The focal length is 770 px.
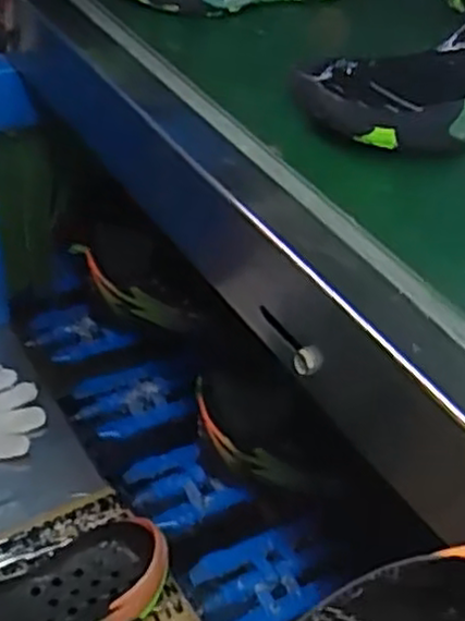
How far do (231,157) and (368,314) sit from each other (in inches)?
6.84

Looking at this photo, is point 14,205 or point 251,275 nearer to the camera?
point 251,275

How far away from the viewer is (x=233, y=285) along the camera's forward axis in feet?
1.649

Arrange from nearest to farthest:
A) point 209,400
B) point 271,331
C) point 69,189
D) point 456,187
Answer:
point 271,331
point 456,187
point 209,400
point 69,189

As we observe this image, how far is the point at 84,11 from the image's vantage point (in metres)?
0.711

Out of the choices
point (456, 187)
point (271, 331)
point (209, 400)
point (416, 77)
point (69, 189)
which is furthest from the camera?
point (69, 189)

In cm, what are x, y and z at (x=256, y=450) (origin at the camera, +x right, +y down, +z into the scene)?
(2.4, 14.0, 75.2)

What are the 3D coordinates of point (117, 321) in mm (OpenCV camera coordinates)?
(-141, 17, 960)

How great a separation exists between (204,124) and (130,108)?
0.190ft

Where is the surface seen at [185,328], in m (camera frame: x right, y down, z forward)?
(-0.055, 0.024, 0.934)

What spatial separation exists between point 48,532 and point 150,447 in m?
0.163

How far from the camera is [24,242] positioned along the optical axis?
97.3 centimetres

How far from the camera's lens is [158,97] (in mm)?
590

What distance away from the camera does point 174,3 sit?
0.694 meters

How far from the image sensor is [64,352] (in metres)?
0.965

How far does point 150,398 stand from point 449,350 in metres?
0.574

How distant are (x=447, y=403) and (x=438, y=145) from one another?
0.244 meters

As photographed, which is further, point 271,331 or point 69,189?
point 69,189

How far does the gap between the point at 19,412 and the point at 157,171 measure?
1.218ft

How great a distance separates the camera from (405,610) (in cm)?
21.1

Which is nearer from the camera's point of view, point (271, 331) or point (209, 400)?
point (271, 331)

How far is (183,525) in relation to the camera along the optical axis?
0.772 m

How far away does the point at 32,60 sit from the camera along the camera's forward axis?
2.540 feet
